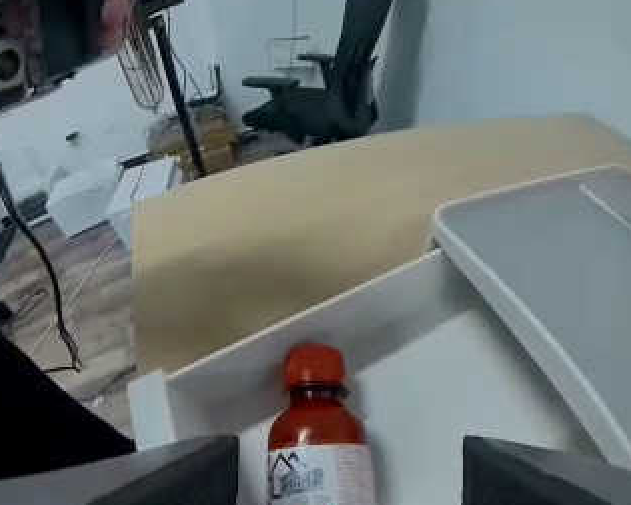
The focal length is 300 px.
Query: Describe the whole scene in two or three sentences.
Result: A light wooden table holds a white bin with a red bottle inside, and a grey panel with a white rim is at the right. Behind the table are a black office chair, white boxes and cables on a wood-look floor. Two dark gripper jaws show at the bottom of the view.
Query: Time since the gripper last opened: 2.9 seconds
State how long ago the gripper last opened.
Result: The gripper last opened 2.9 seconds ago.
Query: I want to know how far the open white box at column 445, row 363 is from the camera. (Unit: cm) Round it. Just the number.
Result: 16
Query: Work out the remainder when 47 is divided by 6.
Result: The remainder is 5
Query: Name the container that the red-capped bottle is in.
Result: An open white bin
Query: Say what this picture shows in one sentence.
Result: A red bottle with a white label sits in an open white bin on a light wooden table, with gripper jaws at the bottom edge and an office chair in the background.
